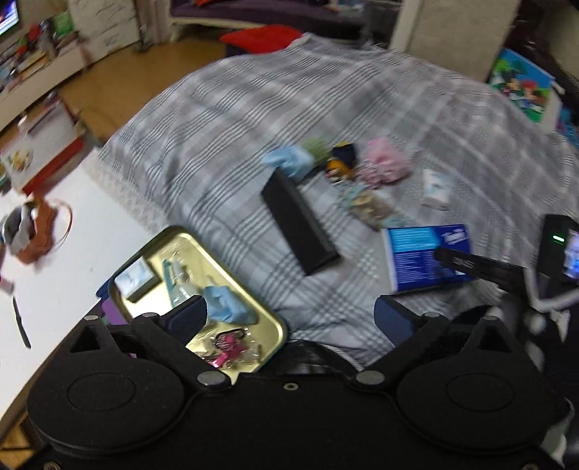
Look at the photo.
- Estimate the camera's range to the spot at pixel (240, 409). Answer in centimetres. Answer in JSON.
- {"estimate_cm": 5.1}
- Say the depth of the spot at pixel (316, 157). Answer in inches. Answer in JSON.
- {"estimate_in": 18.5}
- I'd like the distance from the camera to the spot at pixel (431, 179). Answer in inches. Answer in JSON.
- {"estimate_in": 18.1}
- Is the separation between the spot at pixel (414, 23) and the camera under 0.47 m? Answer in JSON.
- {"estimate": false}
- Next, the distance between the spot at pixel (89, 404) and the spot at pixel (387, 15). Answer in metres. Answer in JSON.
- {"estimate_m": 1.524}
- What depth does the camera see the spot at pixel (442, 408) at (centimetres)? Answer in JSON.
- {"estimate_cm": 4.5}
